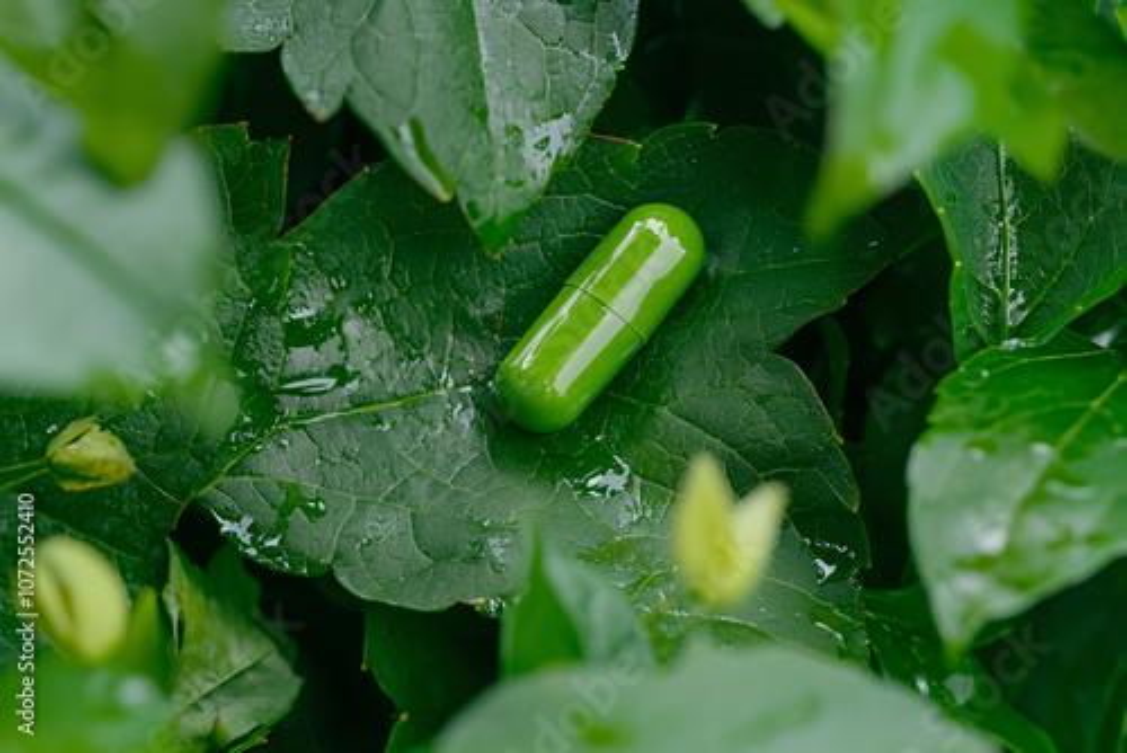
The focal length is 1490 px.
Depth reading at the green capsule?
A: 4.9 in B: 10.6 in
=> A: 4.9 in
camera to the green leaf at column 442, row 445 distance pls
A: 8.9 in B: 5.0 in C: 28.8 in D: 16.1 in
=> B: 5.0 in
Order the point at column 467, row 630 and the yellow-green bud at column 724, row 533 by distance to the camera: which is closest?
A: the yellow-green bud at column 724, row 533 B: the point at column 467, row 630
=> A: the yellow-green bud at column 724, row 533
